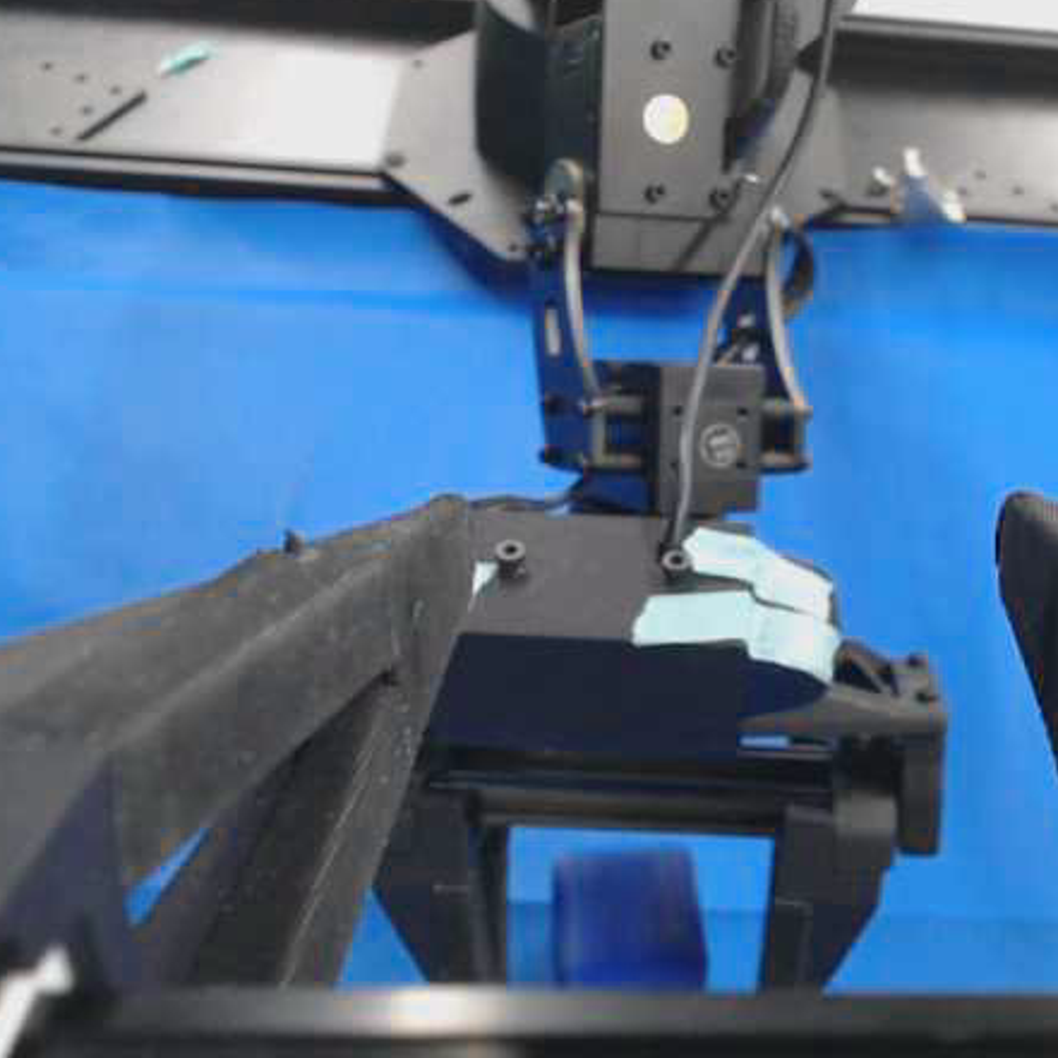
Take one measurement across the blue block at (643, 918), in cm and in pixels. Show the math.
True span ~ 3.6 cm
Edge pixels: (550, 918), (704, 918)
Apparent span = 704 - 550 = 154 px
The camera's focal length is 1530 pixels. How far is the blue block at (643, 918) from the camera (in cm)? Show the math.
Distance from the camera = focal length * true span / apparent span = 1530 * 3.6 / 154 = 35.8 cm
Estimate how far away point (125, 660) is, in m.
0.108
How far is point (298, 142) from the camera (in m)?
0.689
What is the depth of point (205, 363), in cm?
58.4
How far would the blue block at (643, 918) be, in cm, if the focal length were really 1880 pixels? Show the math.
Distance from the camera = focal length * true span / apparent span = 1880 * 3.6 / 154 = 43.9 cm
